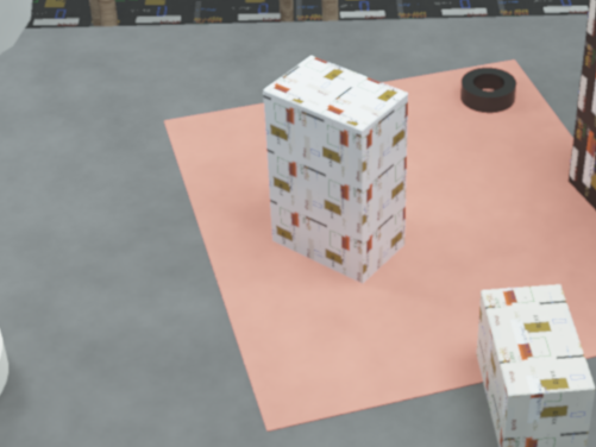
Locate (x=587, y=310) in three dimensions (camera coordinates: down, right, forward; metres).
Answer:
(0.073, 0.240, 1.083)

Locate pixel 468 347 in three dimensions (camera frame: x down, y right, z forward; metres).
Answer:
(0.100, 0.137, 1.055)

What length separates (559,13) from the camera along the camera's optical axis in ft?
9.041

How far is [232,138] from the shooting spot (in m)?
1.292

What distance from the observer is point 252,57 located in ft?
4.624

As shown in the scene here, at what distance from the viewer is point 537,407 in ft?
3.046

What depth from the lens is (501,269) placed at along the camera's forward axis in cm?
112.7

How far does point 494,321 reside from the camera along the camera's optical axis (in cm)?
97.7

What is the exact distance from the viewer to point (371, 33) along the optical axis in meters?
1.440

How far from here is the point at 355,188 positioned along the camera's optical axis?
1059 millimetres

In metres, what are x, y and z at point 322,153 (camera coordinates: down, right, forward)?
(-0.056, 0.020, 1.061)

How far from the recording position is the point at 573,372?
933mm
